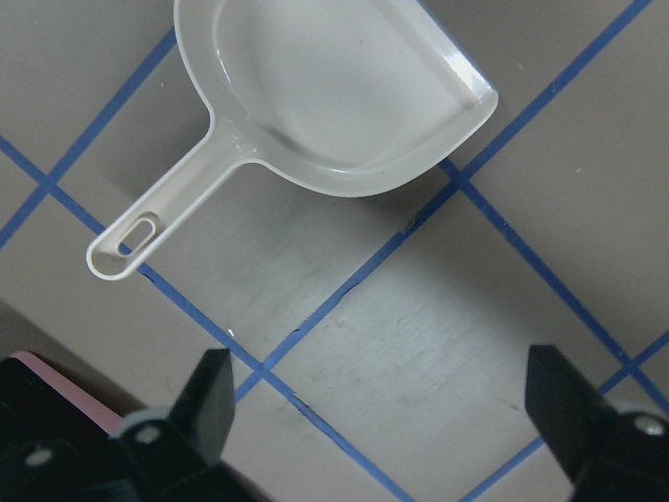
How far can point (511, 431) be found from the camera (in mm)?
431

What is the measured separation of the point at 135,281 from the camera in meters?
0.411

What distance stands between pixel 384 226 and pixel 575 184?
0.163 m

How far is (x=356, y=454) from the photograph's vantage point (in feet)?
1.422

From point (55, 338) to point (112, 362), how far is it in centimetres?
5.2

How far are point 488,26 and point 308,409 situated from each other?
35.4cm

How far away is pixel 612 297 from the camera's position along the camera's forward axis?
1.362 ft

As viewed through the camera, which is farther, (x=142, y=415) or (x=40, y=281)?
(x=40, y=281)

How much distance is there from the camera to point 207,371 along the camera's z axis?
0.125 metres

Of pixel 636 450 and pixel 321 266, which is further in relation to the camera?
pixel 321 266

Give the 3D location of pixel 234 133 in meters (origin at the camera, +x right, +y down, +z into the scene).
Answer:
(-0.078, -0.087, 0.360)

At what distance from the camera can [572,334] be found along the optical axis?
0.419 meters

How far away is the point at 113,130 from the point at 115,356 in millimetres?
192

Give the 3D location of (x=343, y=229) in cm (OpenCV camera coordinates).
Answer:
(0.4, -1.7, 40.6)

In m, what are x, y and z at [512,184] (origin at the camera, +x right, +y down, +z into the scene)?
(0.144, -0.054, 0.402)

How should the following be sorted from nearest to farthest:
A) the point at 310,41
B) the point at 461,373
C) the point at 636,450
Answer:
the point at 636,450 < the point at 310,41 < the point at 461,373

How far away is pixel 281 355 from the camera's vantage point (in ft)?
1.380

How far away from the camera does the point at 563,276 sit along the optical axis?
412 mm

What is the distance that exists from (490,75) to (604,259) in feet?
0.599

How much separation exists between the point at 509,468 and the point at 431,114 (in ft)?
1.043

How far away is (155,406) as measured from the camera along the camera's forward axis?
0.426 meters

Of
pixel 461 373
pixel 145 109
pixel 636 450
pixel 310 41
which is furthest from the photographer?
pixel 461 373

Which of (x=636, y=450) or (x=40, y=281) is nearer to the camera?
(x=636, y=450)
